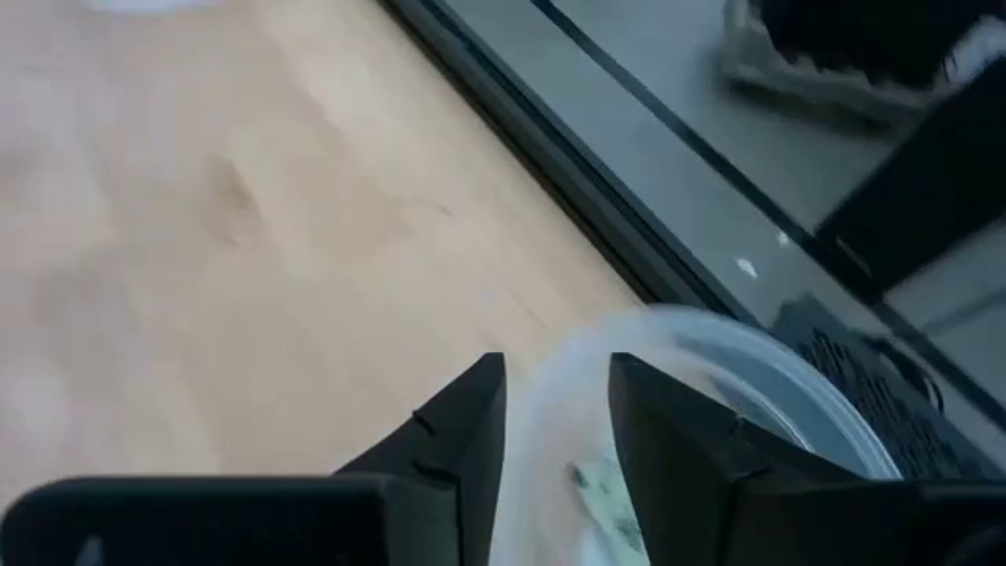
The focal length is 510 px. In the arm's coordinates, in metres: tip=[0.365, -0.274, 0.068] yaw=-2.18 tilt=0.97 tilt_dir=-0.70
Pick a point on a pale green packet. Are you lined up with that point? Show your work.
Pale green packet: at (598, 475)
Going straight down, the gripper lands at: (510, 461)
Offset right in the image ≈ 0.028 m
Offset up in the image ≈ -0.004 m
Image right, in the arm's axes = (cos(yaw), sin(yaw)) = (cos(-2.18), sin(-2.18)) = (-0.572, -0.820)
Image up, in the arm's axes = (-sin(yaw), cos(yaw)) = (0.820, -0.572)
Move = offset right × image right + offset up × image up = 0.028 × (-0.572, -0.820) + (-0.004) × (0.820, -0.572) = (-0.019, -0.021) m
Goal = tip + move = (0.365, -0.274) + (-0.019, -0.021) = (0.346, -0.295) m
Length of the move = √((-0.019)² + (-0.021)²) = 0.028 m
Lined up (within 0.02 m)? 0.028 ≥ 0.02, so no
